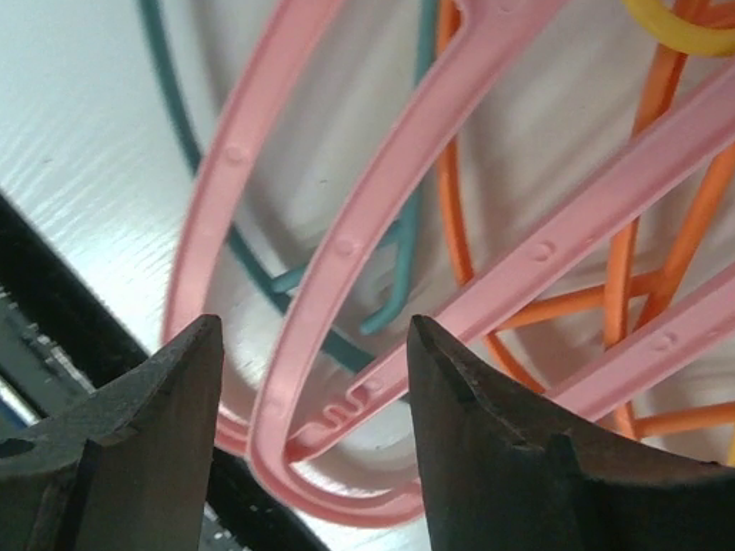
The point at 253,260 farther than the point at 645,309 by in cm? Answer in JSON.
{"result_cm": 3.2}
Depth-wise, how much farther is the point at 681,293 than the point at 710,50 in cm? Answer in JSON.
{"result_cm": 5.2}
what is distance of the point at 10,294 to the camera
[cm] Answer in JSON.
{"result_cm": 27.8}
